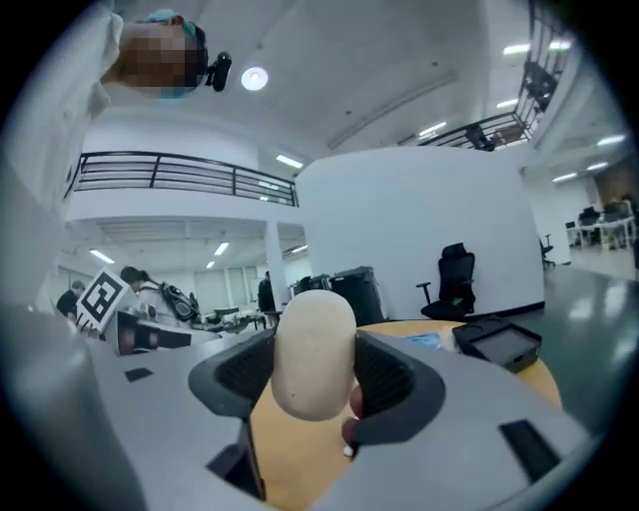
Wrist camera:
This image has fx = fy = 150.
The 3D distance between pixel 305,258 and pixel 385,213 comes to 3.97 m.
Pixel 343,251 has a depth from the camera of 2.63 m.
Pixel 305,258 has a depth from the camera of 5.70 m.
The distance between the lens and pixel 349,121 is 4.06 m.
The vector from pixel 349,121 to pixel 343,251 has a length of 4.79 m.
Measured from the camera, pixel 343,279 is 1.87 m away.
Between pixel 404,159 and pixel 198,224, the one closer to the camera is pixel 404,159.
